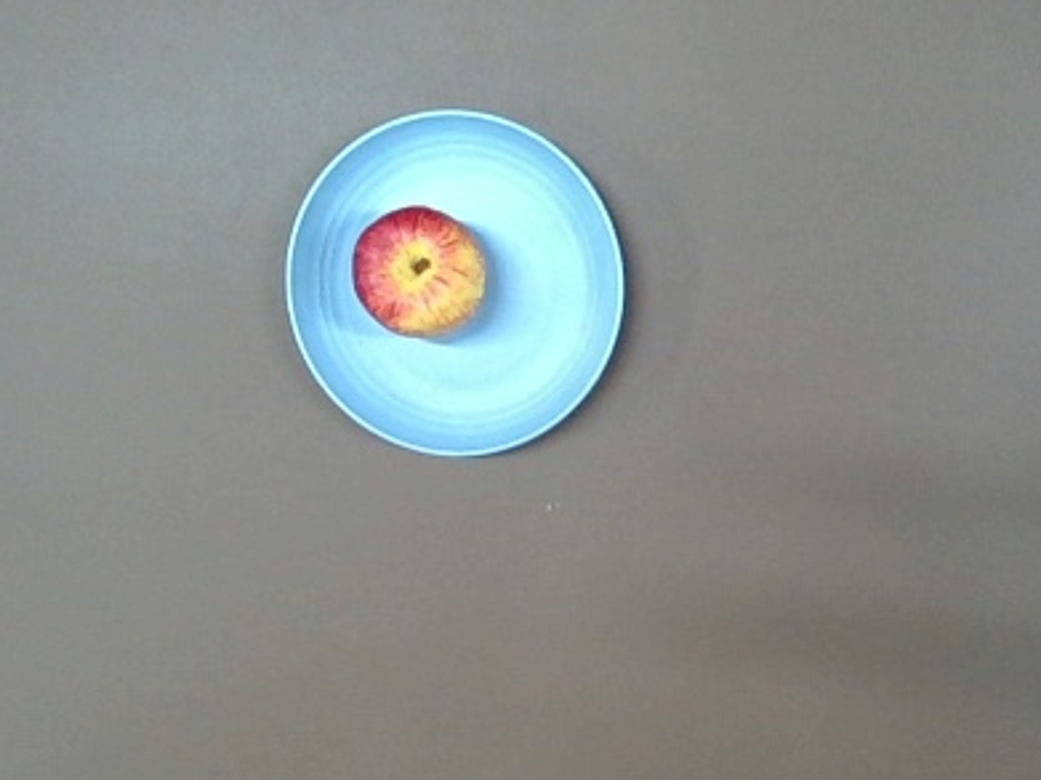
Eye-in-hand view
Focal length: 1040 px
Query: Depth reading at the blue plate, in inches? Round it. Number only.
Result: 25
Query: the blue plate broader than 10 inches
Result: No
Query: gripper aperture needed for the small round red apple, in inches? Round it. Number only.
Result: 3
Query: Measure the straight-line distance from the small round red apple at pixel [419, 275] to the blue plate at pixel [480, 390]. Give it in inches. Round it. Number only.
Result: 4
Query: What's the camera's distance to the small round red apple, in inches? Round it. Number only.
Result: 22
